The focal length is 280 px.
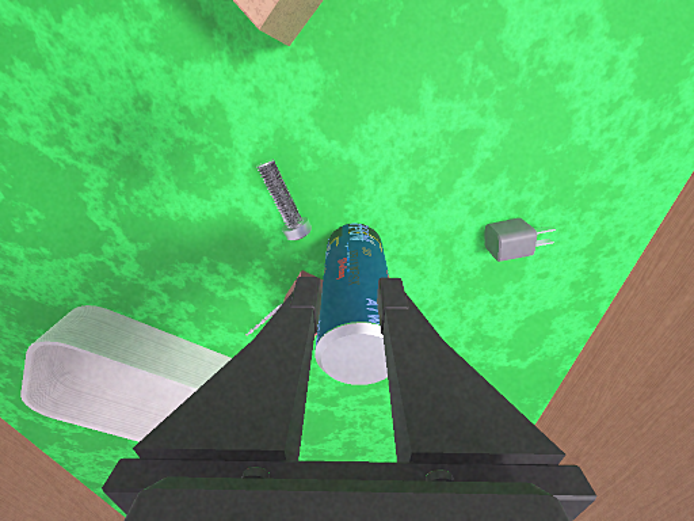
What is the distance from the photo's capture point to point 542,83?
20.5 centimetres

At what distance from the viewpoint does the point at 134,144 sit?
0.227 meters

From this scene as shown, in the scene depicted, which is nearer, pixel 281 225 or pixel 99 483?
pixel 281 225

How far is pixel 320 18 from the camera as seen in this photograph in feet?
0.608

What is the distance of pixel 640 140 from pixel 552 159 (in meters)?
0.066

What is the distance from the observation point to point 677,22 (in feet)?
0.613

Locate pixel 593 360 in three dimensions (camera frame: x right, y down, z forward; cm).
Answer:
(147.8, 59.8, 171.1)

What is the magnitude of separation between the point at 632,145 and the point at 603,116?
0.040 m

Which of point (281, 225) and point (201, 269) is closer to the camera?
point (281, 225)

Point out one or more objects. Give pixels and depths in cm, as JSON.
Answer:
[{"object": "bin", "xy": [109, 384], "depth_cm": 39.1}, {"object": "bolt", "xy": [283, 201], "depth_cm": 23.3}, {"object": "can", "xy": [351, 307], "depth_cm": 16.5}, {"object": "charger", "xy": [514, 239], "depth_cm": 23.8}]

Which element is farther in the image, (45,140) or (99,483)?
(99,483)

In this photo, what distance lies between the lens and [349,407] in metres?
0.428

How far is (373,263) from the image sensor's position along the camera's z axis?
0.679 feet

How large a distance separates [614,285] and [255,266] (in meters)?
0.380

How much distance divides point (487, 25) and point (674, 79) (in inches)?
5.72

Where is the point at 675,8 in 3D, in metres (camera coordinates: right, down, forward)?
(0.212, -0.162, 0.183)

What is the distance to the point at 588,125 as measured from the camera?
0.722ft

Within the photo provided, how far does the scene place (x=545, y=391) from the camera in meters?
0.407
